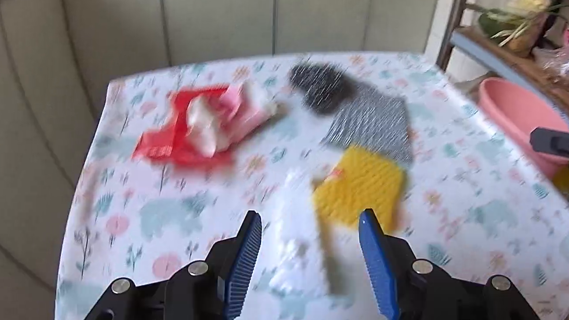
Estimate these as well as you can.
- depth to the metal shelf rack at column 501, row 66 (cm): 50.2
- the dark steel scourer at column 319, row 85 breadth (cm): 6.5
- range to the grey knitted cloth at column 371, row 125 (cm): 28.7
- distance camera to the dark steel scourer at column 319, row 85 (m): 0.285
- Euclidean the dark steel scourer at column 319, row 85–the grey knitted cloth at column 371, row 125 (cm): 7.1
